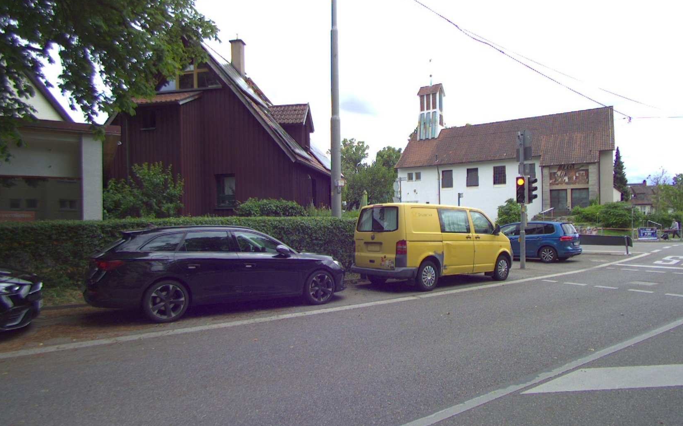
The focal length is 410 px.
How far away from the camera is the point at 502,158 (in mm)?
49263

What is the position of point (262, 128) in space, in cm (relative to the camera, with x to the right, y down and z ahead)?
(-314, -321, 1616)

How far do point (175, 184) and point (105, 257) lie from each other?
359 inches

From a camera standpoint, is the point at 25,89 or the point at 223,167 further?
the point at 223,167

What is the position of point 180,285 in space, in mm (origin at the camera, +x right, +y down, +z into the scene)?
(-2505, 1092, 6325)

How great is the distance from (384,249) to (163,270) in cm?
465

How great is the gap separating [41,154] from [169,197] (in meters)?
3.75

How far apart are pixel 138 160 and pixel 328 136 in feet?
26.1

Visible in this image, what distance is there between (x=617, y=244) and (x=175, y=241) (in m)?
23.2

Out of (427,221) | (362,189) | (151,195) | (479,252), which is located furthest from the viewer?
(362,189)

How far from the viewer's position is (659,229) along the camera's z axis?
1308 inches

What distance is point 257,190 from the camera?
53.3 ft

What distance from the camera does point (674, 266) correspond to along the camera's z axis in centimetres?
1294

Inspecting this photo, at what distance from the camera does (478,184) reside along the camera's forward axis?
50.7 meters

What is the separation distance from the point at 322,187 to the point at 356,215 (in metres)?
11.0

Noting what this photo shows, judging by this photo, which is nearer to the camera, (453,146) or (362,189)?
(362,189)

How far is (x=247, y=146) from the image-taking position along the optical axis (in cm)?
1633

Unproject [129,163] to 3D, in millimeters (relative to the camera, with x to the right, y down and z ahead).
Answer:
(-7366, -1643, 14157)

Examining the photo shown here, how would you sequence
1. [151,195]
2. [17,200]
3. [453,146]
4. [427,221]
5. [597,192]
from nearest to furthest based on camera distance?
[427,221] → [151,195] → [17,200] → [597,192] → [453,146]

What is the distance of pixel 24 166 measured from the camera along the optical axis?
11701 mm

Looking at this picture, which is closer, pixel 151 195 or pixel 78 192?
pixel 78 192

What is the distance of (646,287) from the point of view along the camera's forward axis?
893 cm

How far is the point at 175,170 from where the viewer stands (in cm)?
1549
